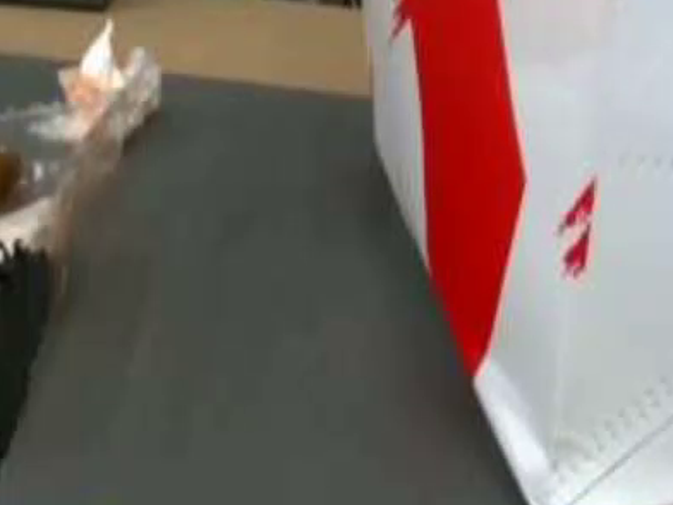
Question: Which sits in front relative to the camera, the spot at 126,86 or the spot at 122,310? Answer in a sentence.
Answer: Between the spot at 126,86 and the spot at 122,310, the one that comes first in depth is the spot at 122,310.

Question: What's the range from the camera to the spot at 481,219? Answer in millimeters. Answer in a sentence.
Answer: The distance from the camera to the spot at 481,219 is 288 mm.

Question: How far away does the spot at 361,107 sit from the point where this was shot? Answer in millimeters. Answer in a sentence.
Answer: From where the picture was taken, the spot at 361,107 is about 612 mm away.

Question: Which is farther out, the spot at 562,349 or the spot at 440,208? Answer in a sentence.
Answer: Comparing the spot at 562,349 with the spot at 440,208, the object at greater depth is the spot at 440,208.

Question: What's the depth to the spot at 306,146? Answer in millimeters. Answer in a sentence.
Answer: From the viewpoint of this photo, the spot at 306,146 is 544 mm away.

